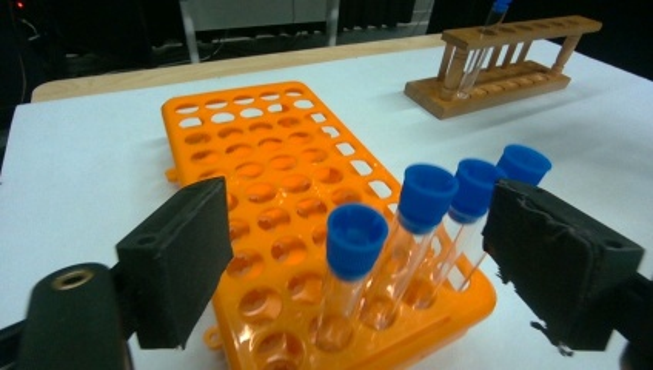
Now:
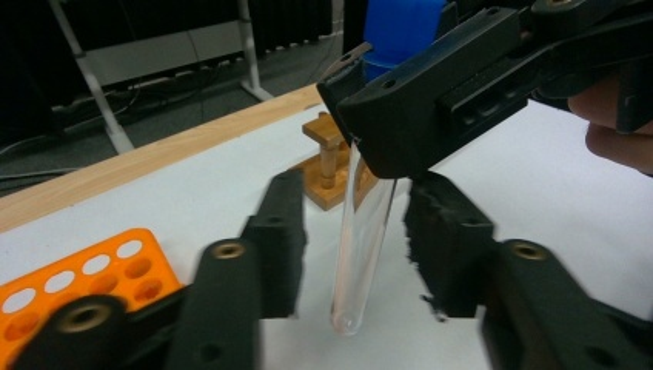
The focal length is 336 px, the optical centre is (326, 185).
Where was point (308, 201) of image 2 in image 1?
[422, 109]
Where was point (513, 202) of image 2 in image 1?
[623, 147]
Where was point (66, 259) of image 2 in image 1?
[247, 89]
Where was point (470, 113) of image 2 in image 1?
moved
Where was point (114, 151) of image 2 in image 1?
hidden
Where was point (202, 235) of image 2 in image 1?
hidden
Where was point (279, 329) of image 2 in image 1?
hidden
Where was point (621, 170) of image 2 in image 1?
out of view
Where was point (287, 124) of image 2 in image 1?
[399, 56]
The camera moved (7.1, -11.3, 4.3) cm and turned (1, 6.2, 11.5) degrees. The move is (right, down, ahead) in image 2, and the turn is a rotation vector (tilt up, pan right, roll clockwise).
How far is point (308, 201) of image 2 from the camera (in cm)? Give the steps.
Same point in image 1: (422, 109)
Lens distortion: small
With the camera's turn undone = (422, 109) rotated by (-1, -6.2, -11.5) degrees = (368, 103)
Disparity in y = 103 - 201 = -98 px
Pixels from centre = 103 - 185 = -82 px
Depth = (focal length * move down - pixels from centre * move ahead) / disparity = (336 * (-11.3) - (-82) * 4.3) / (-98) = (-3796.8 - (-352.6)) / (-98) = -3444.2 / (-98) = 35.1 cm
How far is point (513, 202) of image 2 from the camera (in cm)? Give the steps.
Same point in image 1: (623, 147)
Lens distortion: small
With the camera's turn undone = (623, 147) rotated by (-1, -6.2, -11.5) degrees = (552, 106)
Disparity in y = 106 - 202 = -96 px
Pixels from centre = 106 - 185 = -79 px
Depth = (focal length * move down - pixels from centre * move ahead) / disparity = (336 * (-11.3) - (-79) * 4.3) / (-96) = (-3796.8 - (-339.7)) / (-96) = -3457.1 / (-96) = 36.0 cm
